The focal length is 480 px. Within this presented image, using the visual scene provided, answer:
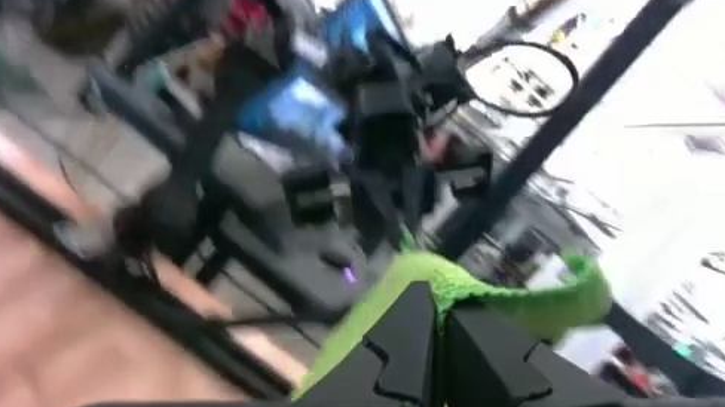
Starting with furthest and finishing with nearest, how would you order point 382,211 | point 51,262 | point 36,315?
point 51,262 > point 36,315 > point 382,211

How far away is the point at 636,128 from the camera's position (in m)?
4.045

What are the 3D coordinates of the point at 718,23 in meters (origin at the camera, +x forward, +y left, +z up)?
(3.661, -2.821, 1.433)

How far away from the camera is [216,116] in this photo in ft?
2.327

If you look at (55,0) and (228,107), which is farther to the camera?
(55,0)

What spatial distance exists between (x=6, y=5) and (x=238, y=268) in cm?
380.8

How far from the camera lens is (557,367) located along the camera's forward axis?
0.064 metres

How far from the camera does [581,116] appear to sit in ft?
2.078

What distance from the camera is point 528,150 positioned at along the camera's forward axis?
638 millimetres

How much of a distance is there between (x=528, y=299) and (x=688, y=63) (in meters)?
4.674

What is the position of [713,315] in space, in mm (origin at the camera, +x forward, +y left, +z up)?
(3227, -2499, -796)

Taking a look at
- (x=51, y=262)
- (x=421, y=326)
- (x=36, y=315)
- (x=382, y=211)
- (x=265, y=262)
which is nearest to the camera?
(x=421, y=326)

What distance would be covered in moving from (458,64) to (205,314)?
0.581 meters

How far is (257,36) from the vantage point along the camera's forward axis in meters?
0.692

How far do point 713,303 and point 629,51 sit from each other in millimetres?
3529

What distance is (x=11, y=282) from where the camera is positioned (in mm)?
595

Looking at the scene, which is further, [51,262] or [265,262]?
[265,262]

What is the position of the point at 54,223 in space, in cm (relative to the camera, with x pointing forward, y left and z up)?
(71.8, 44.6, -3.0)

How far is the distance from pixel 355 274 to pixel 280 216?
1.043 feet

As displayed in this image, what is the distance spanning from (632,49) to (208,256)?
866 millimetres

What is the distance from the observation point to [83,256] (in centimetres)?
70.0

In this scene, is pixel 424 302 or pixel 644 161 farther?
pixel 644 161

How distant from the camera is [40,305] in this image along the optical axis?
0.598m
